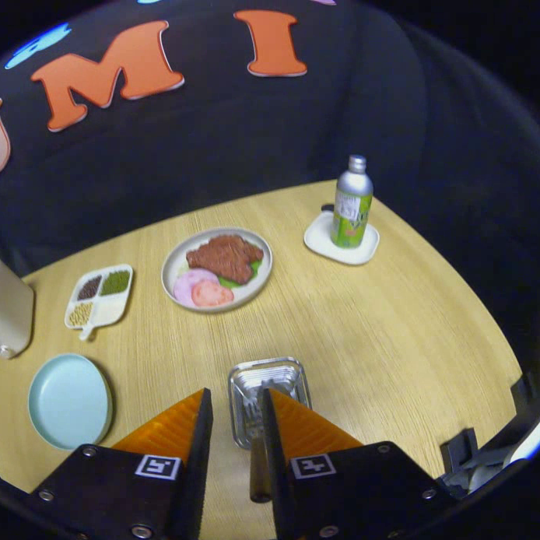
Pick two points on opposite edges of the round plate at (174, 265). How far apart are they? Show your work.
True span ≈ 20.8 cm
Opposite edges: (163, 283), (272, 256)
Span in pixels = √((272 - 163)² + (283 - 256)²) = 112 px
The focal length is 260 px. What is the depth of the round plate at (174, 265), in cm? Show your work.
Depth = focal length × true span / span in pixels = 260 × 20.8 / 112 = 48.3 cm
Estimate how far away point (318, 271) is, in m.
0.424
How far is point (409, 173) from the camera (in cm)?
63.5
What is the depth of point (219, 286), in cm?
42.8
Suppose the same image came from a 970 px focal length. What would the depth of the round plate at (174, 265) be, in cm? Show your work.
Depth = focal length × true span / span in pixels = 970 × 20.8 / 112 = 180.1 cm
